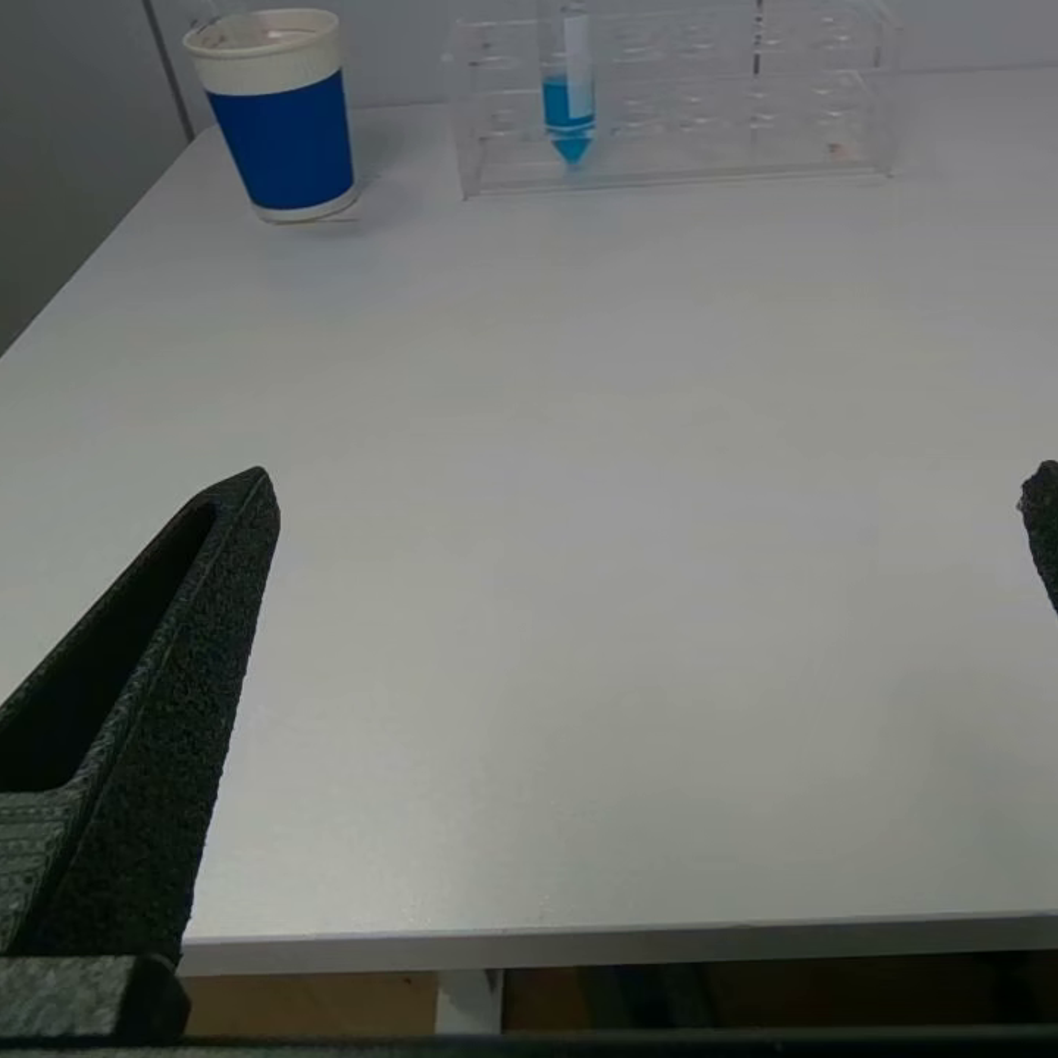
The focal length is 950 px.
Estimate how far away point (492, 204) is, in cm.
51.7
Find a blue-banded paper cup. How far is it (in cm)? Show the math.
Location: (266, 53)
Edge pixels: (219, 122), (346, 109)
Size in pixels = √((346 − 219)² + (122 − 109)²) = 128 px
Real size ≈ 6.5 cm
Distance from the camera = focal length × real size / size in pixels = 950 × 6.5 / 128 = 48.2 cm
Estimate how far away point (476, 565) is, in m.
0.30
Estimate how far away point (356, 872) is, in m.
0.23
